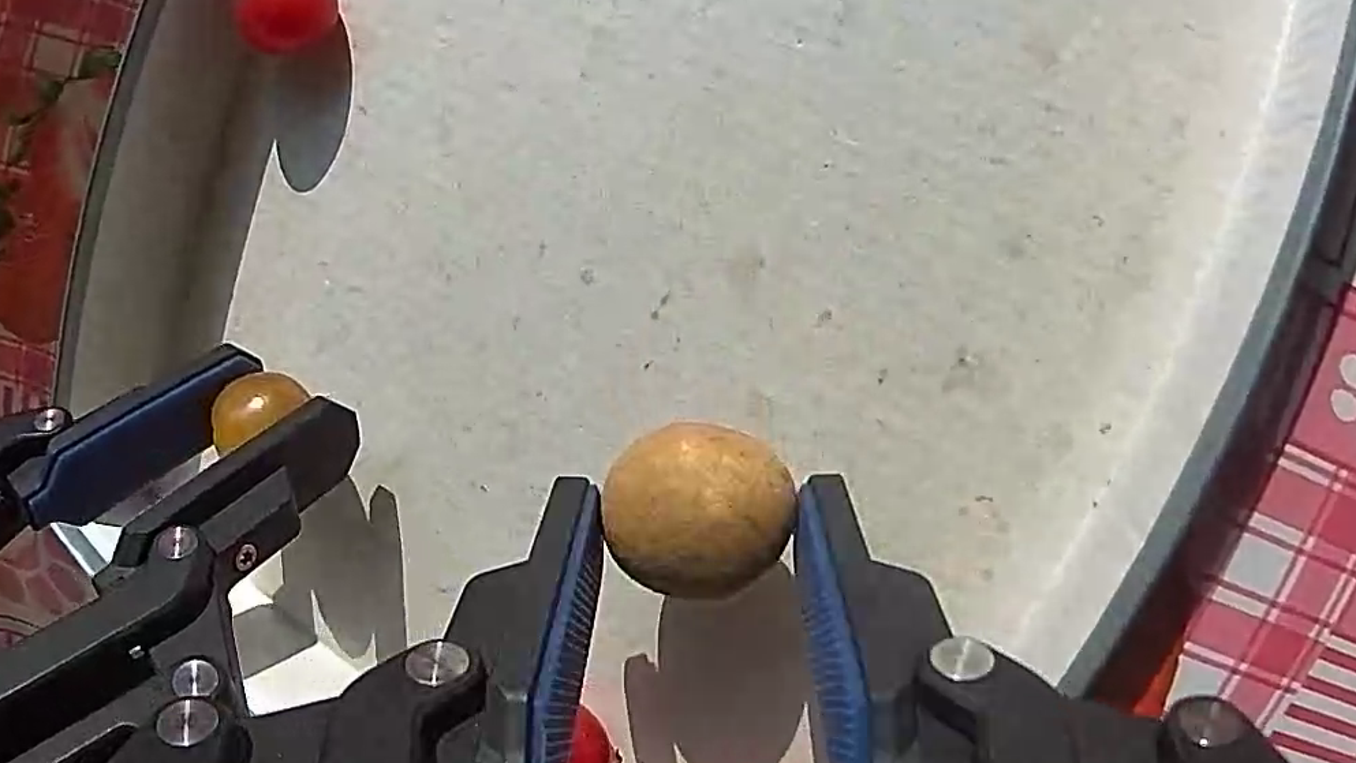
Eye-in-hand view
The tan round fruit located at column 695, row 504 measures 2.8 cm across.
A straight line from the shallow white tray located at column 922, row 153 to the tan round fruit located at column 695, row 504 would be 6.5 cm long.
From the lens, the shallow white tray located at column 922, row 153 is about 12.9 cm away.
